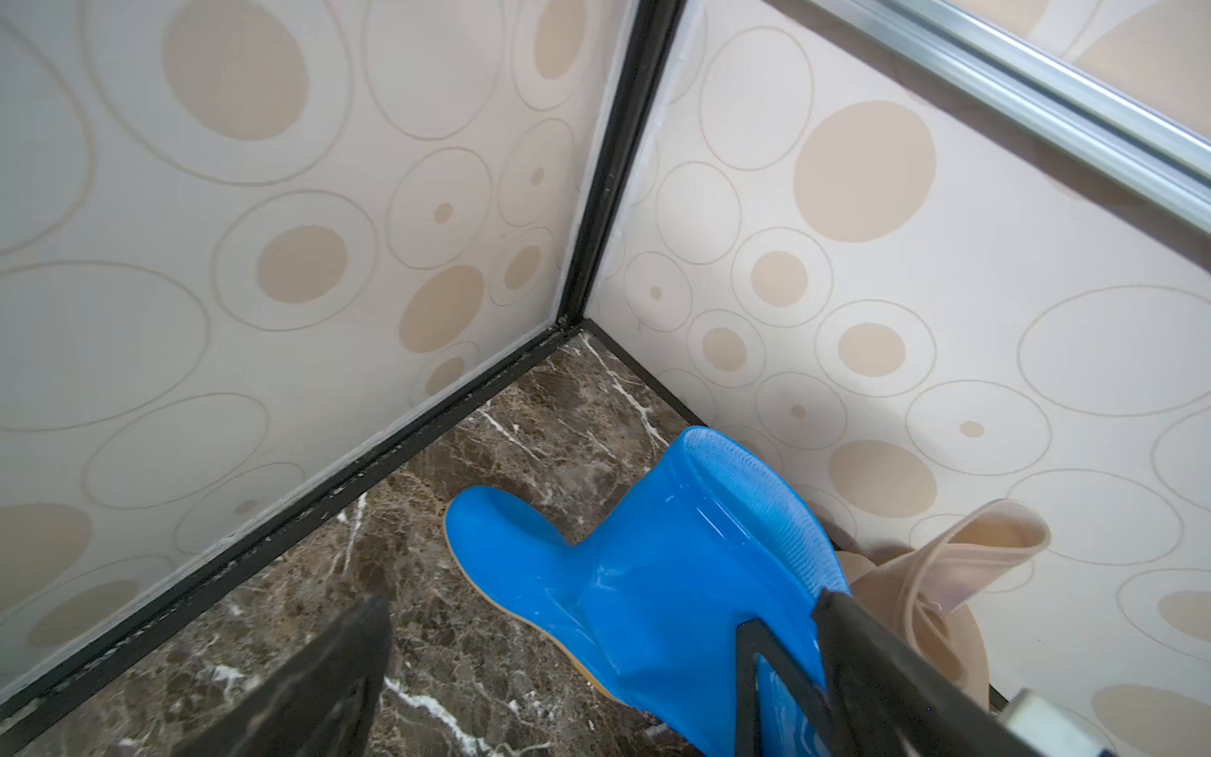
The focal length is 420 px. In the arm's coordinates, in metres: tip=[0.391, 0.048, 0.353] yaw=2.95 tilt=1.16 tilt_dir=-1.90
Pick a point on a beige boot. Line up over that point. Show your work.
Beige boot: pixel (970, 544)
Spot straight below the gripper: (476, 701)
Gap right in the picture ~ 0.267 m
Gap up in the picture ~ 0.065 m
Picture right, in the arm's axes = (cos(yaw), sin(yaw)) = (cos(2.95), sin(2.95)) = (-0.982, 0.190)
Picture up, in the arm's axes = (-sin(yaw), cos(yaw)) = (-0.190, -0.982)
Move = gap right * picture right + gap up * picture up = 0.267 * (-0.982, 0.190) + 0.065 * (-0.190, -0.982) = (-0.275, -0.013) m
Goal = tip + move = (0.391, 0.048) + (-0.275, -0.013) = (0.116, 0.035) m
Distance to move = sqrt((-0.275)**2 + (-0.013)**2) = 0.275 m
Lined up to begin with (within 0.02 m)? 0.275 >= 0.02, so no
